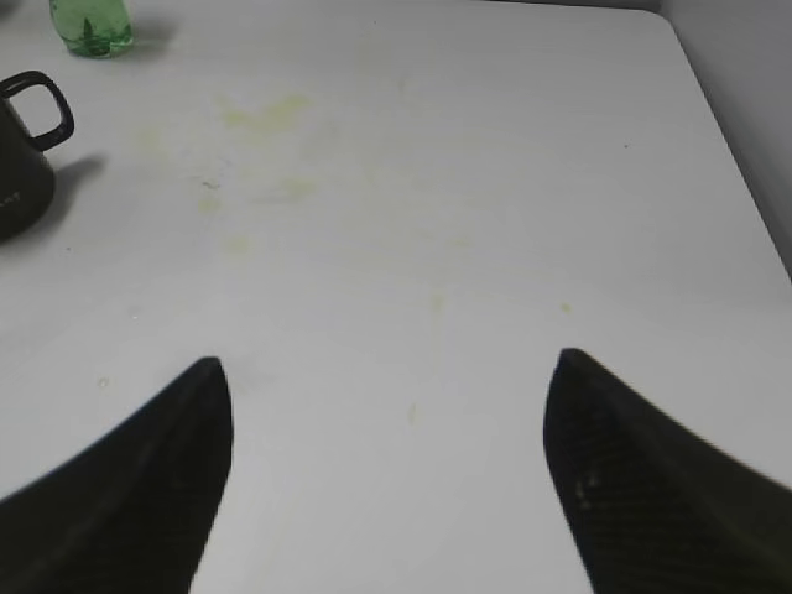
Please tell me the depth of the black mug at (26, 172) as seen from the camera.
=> 390 millimetres.
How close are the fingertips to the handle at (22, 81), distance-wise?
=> 385 millimetres.
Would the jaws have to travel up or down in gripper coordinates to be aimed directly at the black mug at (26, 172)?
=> Down.
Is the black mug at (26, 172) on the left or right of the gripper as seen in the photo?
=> Left.
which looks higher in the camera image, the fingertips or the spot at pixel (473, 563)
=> The fingertips.
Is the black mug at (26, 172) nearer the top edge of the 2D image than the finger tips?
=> Yes.
